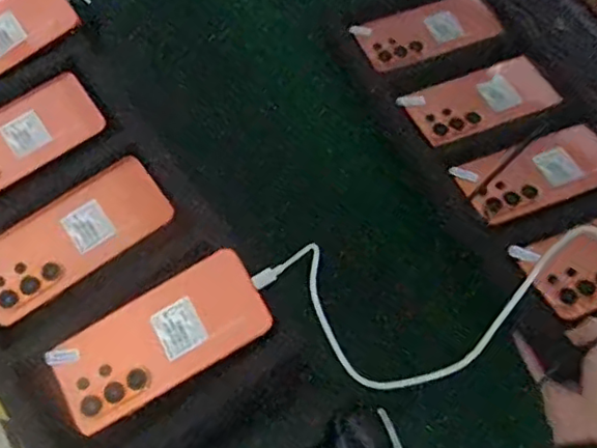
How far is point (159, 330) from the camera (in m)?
0.500
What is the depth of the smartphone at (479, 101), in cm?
68.4
